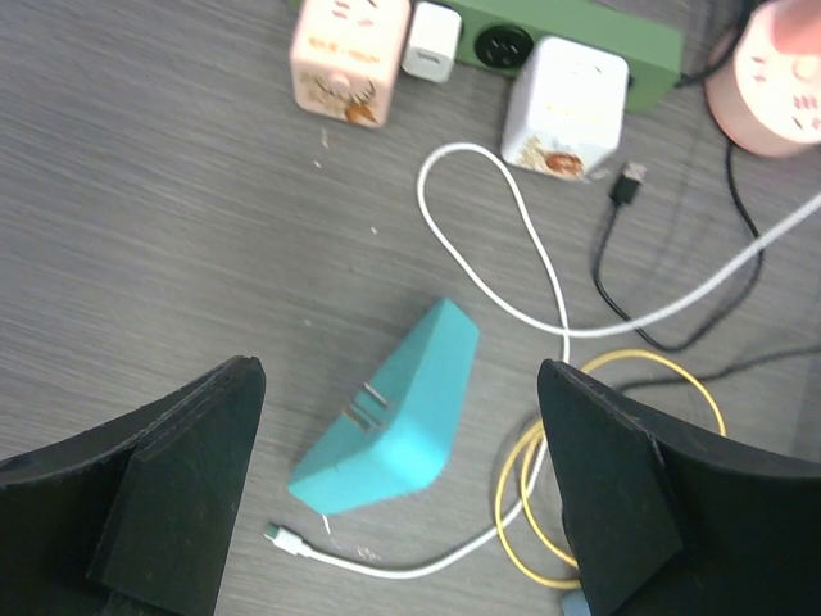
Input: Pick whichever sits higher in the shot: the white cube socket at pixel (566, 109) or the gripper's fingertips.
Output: The white cube socket at pixel (566, 109) is higher in the shot.
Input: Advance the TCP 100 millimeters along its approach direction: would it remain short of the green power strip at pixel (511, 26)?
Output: yep
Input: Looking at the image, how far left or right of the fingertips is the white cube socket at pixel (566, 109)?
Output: Approximately 92 millimeters to the right.
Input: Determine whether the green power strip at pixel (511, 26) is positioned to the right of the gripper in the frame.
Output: yep
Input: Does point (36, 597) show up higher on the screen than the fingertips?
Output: Nope.
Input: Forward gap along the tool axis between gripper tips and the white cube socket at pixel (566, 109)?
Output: Around 184 millimeters to go.
